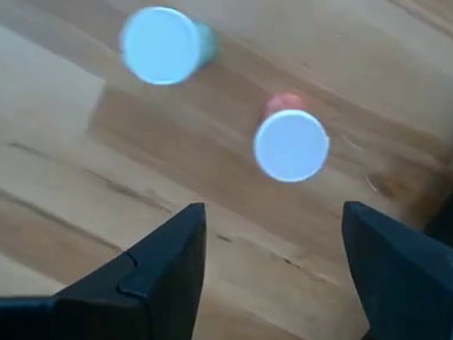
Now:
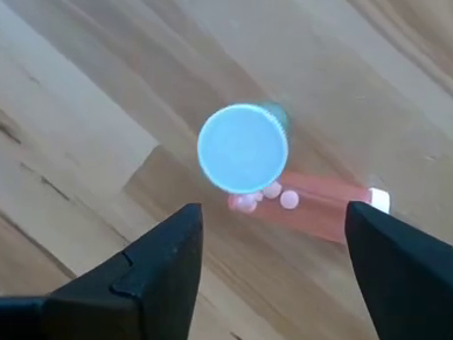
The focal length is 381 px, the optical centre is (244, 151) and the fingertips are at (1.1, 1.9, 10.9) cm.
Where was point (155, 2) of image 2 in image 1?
out of view
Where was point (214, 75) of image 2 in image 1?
[137, 6]
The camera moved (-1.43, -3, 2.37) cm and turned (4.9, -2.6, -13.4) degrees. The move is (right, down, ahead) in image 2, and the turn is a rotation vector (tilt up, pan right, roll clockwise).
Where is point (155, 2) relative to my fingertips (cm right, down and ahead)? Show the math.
Match in image 1: out of view, so can't triangulate
Depth ≈ 16.9 cm
Right of the camera = (x − centre x) × depth / focal length = (155 − 244) × 16.9 / 381 = -3.9 cm
Down from the camera = (y − centre y) × depth / focal length = (2 − 151) × 16.9 / 381 = -6.6 cm
Offset = (right, down, depth) − fingertips = (-3.9, -6.6, 16.9) − (1.1, 1.9, 10.9) = (-5.0, -8.5, 6.0) cm
Between the fingers? no
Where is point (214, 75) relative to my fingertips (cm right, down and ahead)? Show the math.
Match in image 1: (137, 6)
Lens distortion: small
Corrected for the turn = (137, 6) rotated by (-4.9, 2.6, 13.4) degrees = (189, 25)
Parallax in y = 25 − 75 = -50 px
Pixels from centre = 25 − 151 = -126 px
Depth = (focal length × move down − pixels from centre × move ahead) / parallax = (381 × (-3) − (-126) × 2.37) / (-50) = (-1143 − (-298.62)) / (-50) = -844.38 / (-50) = 16.9 cm
Right of the camera = (x − centre x) × depth / focal length = (214 − 244) × 16.9 / 381 = -1.3 cm
Down from the camera = (y − centre y) × depth / focal length = (75 − 151) × 16.9 / 381 = -3.4 cm
Offset = (right, down, depth) − fingertips = (-1.3, -3.4, 16.9) − (1.1, 1.9, 10.9) = (-2.4, -5.3, 6.0) cm
Between the fingers? no
